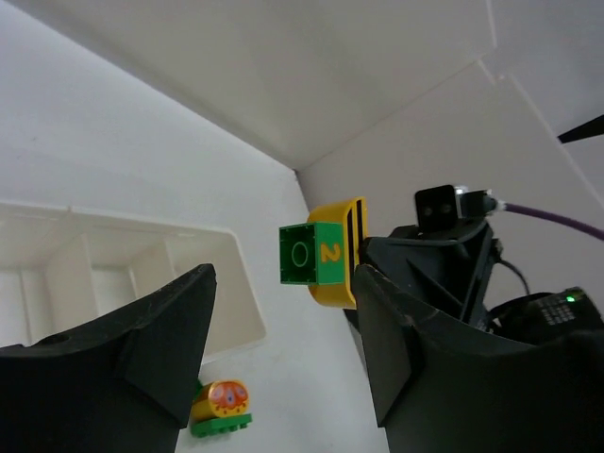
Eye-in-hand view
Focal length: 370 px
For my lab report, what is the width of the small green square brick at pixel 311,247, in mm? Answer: Somewhere near 34 mm.
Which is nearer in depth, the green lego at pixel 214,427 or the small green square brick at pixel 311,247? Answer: The small green square brick is closer to the camera.
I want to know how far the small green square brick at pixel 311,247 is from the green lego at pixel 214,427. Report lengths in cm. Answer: 28.7 cm
